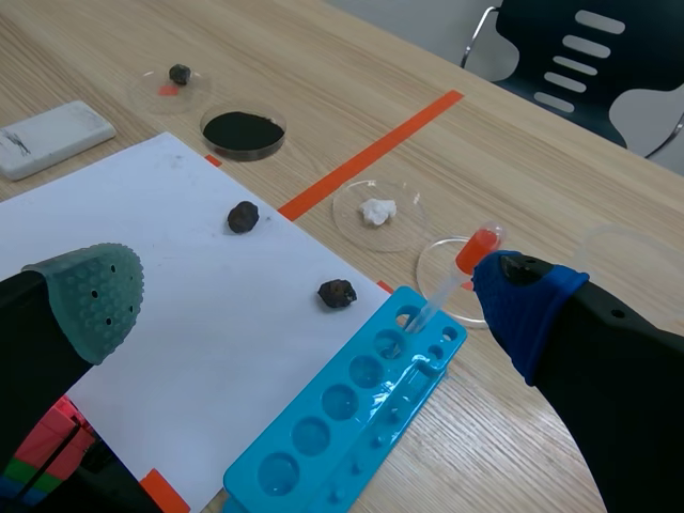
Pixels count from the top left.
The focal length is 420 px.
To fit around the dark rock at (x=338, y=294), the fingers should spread 24 mm.
